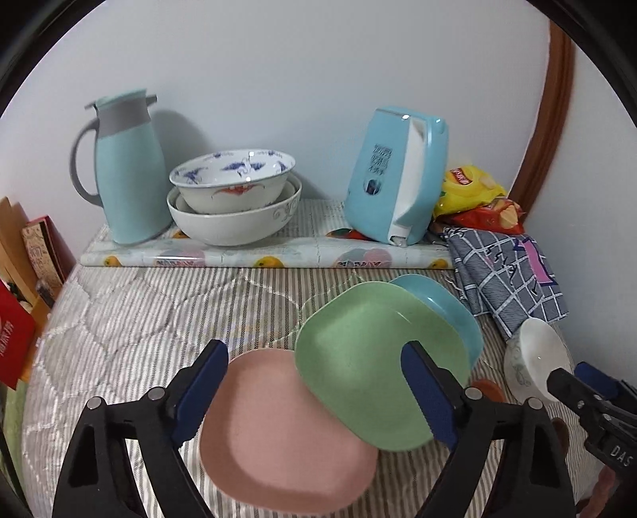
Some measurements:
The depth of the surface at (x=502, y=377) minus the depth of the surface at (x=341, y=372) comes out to 3.4 cm.
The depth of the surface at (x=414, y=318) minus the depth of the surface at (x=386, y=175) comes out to -7.8 cm.
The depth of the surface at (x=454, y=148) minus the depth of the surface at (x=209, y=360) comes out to 31.6 cm.
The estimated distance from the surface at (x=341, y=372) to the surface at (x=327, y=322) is 4.6 cm.
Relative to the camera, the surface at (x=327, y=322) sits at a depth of 21.5 cm.
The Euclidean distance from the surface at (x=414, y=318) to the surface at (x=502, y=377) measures 17.3 cm.
